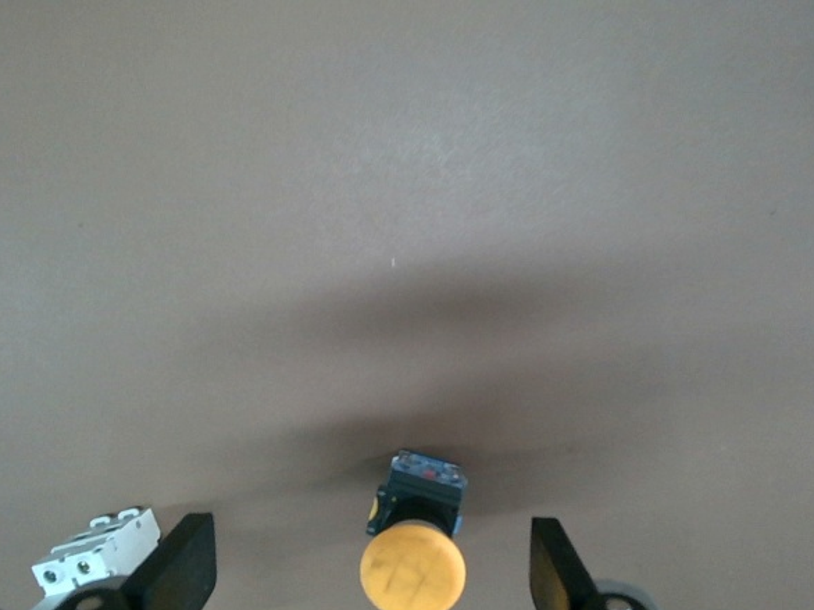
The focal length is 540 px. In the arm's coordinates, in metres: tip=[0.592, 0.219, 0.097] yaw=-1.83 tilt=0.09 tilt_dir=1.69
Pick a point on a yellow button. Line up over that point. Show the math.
Yellow button: pixel (413, 567)
Where the gripper would land: (406, 425)
Error right in the picture ≈ 0.009 m
Error up in the picture ≈ -0.030 m
Picture right, in the arm's axes = (cos(yaw), sin(yaw)) = (cos(-1.83), sin(-1.83)) = (-0.256, -0.967)
Picture up, in the arm's axes = (-sin(yaw), cos(yaw)) = (0.967, -0.256)
Move = error right × picture right + error up × picture up = 0.009 × (-0.256, -0.967) + (-0.030) × (0.967, -0.256) = (-0.031, -0.001) m
New position = tip + move = (0.592, 0.219) + (-0.031, -0.001) = (0.561, 0.218) m
Distance to move = √((-0.031)² + (-0.001)²) = 0.031 m
Already lined up (within 0.02 m)? 0.031 ≥ 0.02, so no
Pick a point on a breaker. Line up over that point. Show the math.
Breaker: pixel (90, 555)
Where the gripper would land: (406, 425)
Error right in the picture ≈ -0.143 m
Error up in the picture ≈ -0.051 m
Picture right, in the arm's axes = (cos(yaw), sin(yaw)) = (cos(-1.83), sin(-1.83)) = (-0.256, -0.967)
Picture up, in the arm's axes = (-sin(yaw), cos(yaw)) = (0.967, -0.256)
Move = error right × picture right + error up × picture up = -0.143 × (-0.256, -0.967) + (-0.051) × (0.967, -0.256) = (-0.013, 0.151) m
New position = tip + move = (0.592, 0.219) + (-0.013, 0.151) = (0.579, 0.370) m
Distance to move = √((-0.013)² + 0.151²) = 0.152 m
Already lined up (within 0.02 m)? 0.152 ≥ 0.02, so no
